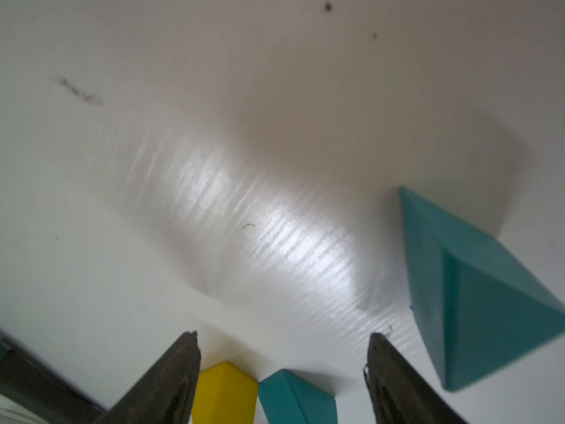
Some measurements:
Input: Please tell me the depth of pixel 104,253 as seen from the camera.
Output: ~0.099m
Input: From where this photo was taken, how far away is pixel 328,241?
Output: ~0.085m
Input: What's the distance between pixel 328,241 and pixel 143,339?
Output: ~0.117m
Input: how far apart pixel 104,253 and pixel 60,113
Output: ~0.053m
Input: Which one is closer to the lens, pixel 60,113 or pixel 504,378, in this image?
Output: pixel 60,113
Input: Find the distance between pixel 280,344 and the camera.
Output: ~0.121m
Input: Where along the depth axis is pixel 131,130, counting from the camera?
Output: ~0.071m
